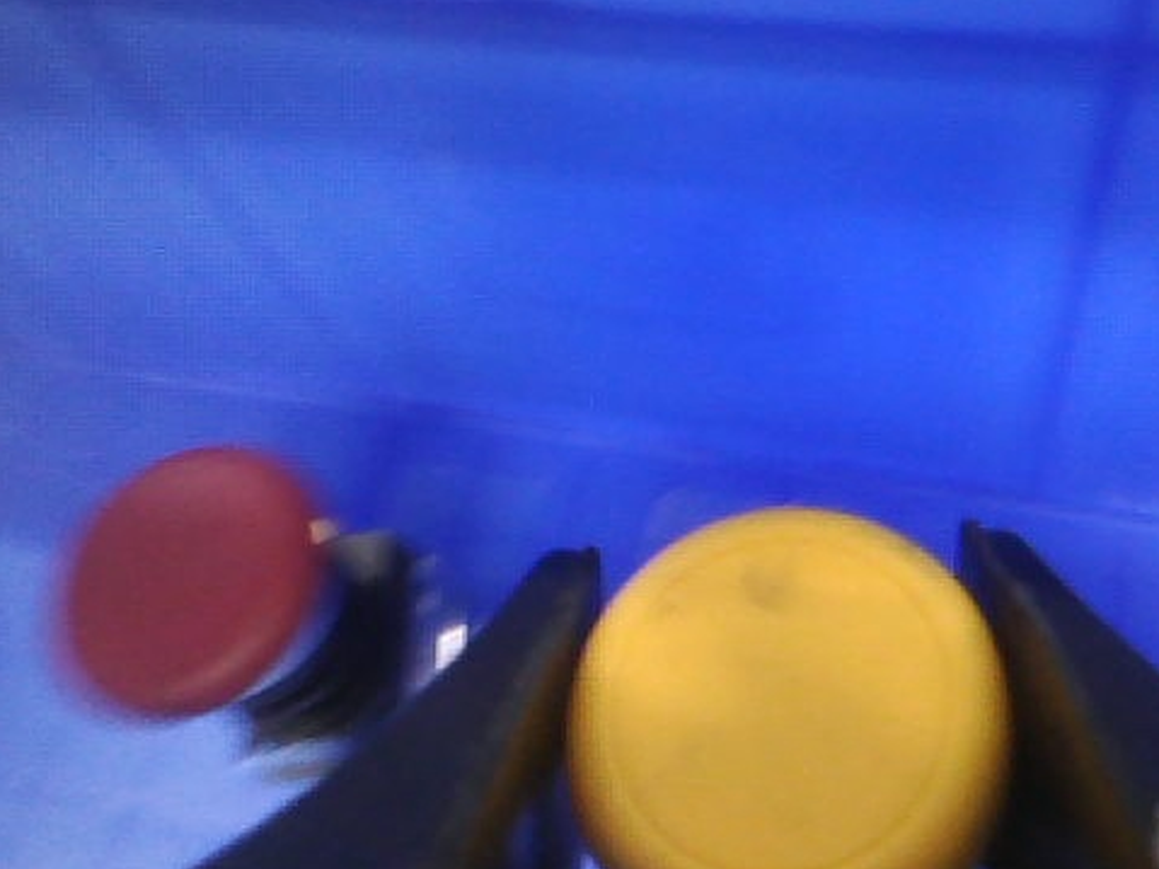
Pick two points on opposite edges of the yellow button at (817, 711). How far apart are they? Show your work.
Physical size ≈ 3.3 cm
Edge pixels: (572, 711), (1007, 711)
Size in pixels = 1007 − 572 = 435 px
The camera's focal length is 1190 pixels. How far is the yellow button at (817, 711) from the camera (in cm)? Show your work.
Distance = focal length × physical size / size in pixels = 1190 × 3.3 / 435 = 9.0 cm
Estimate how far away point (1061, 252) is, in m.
0.165
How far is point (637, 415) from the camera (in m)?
0.236
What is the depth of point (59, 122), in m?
0.191
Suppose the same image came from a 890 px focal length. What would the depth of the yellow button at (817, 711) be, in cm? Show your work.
Distance = focal length × physical size / size in pixels = 890 × 3.3 / 435 = 6.8 cm
